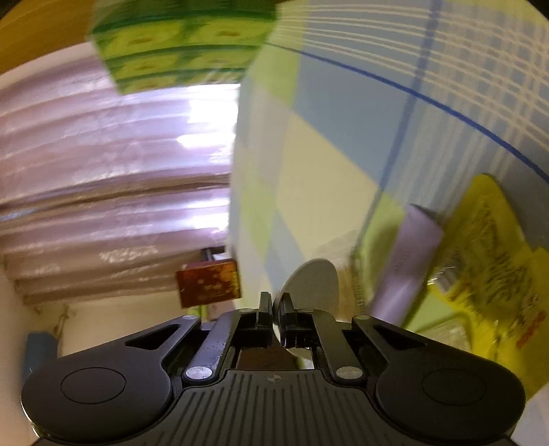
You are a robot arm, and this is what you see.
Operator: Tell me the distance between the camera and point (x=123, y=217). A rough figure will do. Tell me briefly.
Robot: The photo places point (x=123, y=217) at a depth of 58 inches.
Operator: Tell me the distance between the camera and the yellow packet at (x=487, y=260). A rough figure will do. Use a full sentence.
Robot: The photo places the yellow packet at (x=487, y=260) at a depth of 4 inches.
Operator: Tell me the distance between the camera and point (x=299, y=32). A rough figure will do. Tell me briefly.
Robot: The photo places point (x=299, y=32) at a depth of 9 inches.
